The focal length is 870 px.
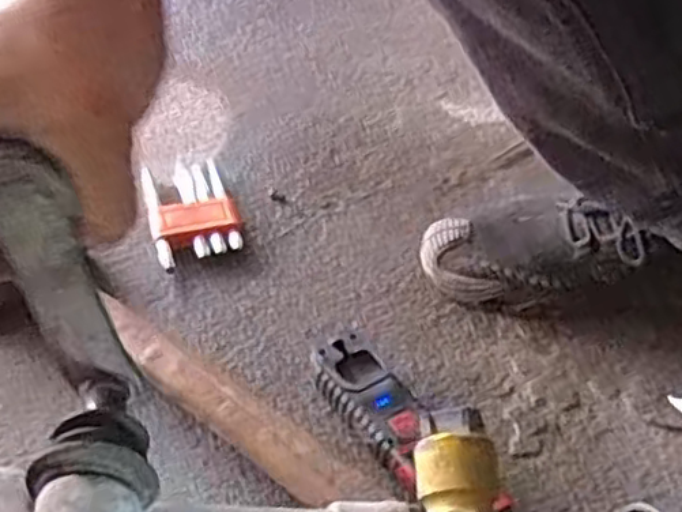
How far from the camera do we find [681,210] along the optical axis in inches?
21.17

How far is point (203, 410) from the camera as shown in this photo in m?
0.51

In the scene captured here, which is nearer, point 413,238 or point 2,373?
point 2,373

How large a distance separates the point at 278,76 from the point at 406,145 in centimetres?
17.2

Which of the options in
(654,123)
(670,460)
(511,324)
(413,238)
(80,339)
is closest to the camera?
(80,339)

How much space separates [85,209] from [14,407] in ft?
1.02

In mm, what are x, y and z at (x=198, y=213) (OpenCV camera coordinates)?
(-111, -33, 671)

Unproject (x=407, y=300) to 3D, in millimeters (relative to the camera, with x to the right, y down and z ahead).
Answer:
(48, 32, 632)

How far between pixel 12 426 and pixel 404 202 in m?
0.35

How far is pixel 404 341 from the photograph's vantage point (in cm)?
60.1

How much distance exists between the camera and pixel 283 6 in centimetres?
99.9

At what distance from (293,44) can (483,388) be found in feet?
1.61

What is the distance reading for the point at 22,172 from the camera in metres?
0.28

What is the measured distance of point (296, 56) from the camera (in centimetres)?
90.2

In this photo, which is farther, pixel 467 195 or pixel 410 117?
pixel 410 117

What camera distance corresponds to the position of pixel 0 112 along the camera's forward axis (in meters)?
0.28

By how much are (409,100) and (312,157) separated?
0.14m

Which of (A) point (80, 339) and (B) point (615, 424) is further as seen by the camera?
(B) point (615, 424)

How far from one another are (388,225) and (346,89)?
21.5 cm

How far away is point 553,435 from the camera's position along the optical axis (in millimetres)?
540

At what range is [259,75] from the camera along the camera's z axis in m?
0.87

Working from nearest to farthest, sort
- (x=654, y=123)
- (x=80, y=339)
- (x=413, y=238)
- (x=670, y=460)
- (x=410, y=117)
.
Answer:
(x=80, y=339) < (x=654, y=123) < (x=670, y=460) < (x=413, y=238) < (x=410, y=117)

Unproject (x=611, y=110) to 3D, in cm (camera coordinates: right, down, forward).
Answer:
(14.1, -7.5, 46.0)
